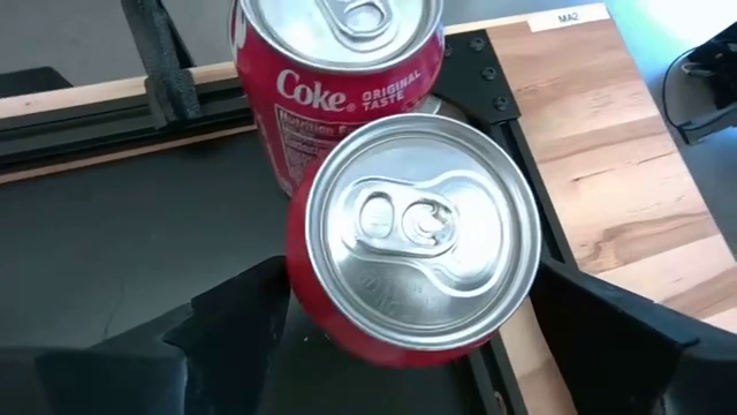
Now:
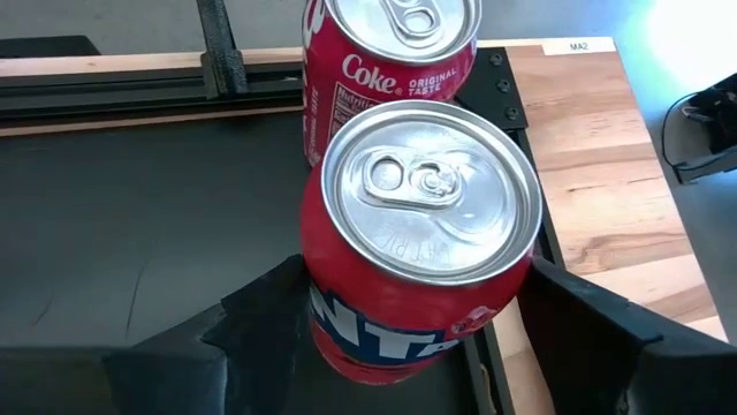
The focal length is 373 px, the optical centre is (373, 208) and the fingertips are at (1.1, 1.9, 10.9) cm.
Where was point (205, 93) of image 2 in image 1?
[154, 123]
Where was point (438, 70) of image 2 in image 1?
[397, 76]
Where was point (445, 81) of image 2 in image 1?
[408, 87]
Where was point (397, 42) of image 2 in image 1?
[341, 47]
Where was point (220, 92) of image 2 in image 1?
[169, 120]
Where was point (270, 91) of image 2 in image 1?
[226, 113]
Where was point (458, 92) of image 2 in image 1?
[433, 90]
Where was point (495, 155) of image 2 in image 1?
[491, 173]
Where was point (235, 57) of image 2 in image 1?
[183, 77]
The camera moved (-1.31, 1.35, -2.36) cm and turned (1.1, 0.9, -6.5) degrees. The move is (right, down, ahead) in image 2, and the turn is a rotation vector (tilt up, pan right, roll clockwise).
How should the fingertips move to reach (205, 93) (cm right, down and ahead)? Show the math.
Same point in image 1: (154, 123)
Lens distortion: small
Without the rotation = (154, 123) rotated by (-1.1, -0.9, 6.5) degrees = (158, 105)
Shift in x = 158 - 205 = -47 px
Pixels from centre = 158 - 373 = -215 px
Depth = (focal length * move right - pixels from centre * move ahead) / shift = (373 * (-1.31) - (-215) * (-2.36)) / (-47) = (-488.63 - 507.4) / (-47) = -996.03 / (-47) = 21.2 cm
Right of the camera = (x - centre x) * depth / focal length = (205 - 373) * 21.2 / 373 = -9.5 cm
Down from the camera = (y - centre y) * depth / focal length = (93 - 208) * 21.2 / 373 = -6.5 cm
From the fingertips = (right, down, depth) - fingertips = (-9.5, -6.5, 21.2) - (1.1, 1.9, 10.9) = (-10.6, -8.4, 10.3) cm
Would the fingertips close on that exact spot? no
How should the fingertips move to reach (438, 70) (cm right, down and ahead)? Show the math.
Same point in image 1: (397, 76)
Lens distortion: small
Without the rotation = (397, 76) rotated by (-1.1, -0.9, 6.5) degrees = (405, 87)
Shift in x = 405 - 438 = -33 px
Pixels from centre = 405 - 373 = 32 px
Depth = (focal length * move right - pixels from centre * move ahead) / shift = (373 * (-1.31) - 32 * (-2.36)) / (-33) = (-488.63 - (-75.52)) / (-33) = -413.11 / (-33) = 12.5 cm
Right of the camera = (x - centre x) * depth / focal length = (438 - 373) * 12.5 / 373 = 2.2 cm
Down from the camera = (y - centre y) * depth / focal length = (70 - 208) * 12.5 / 373 = -4.6 cm
From the fingertips = (right, down, depth) - fingertips = (2.2, -4.6, 12.5) - (1.1, 1.9, 10.9) = (1.1, -6.5, 1.6) cm
Would the fingertips close on that exact spot? no
